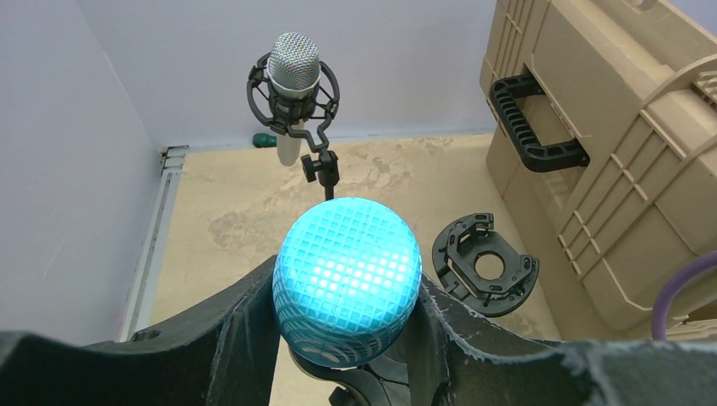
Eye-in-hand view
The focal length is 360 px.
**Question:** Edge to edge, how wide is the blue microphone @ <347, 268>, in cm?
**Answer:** roughly 4.0 centimetres

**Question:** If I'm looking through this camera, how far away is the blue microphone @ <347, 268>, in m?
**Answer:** roughly 0.094 metres

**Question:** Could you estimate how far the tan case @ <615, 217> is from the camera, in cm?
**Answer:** roughly 31.7 centimetres

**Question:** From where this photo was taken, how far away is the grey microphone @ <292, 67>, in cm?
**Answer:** roughly 31.2 centimetres

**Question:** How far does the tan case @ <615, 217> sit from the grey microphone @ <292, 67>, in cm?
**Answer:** roughly 31.3 centimetres

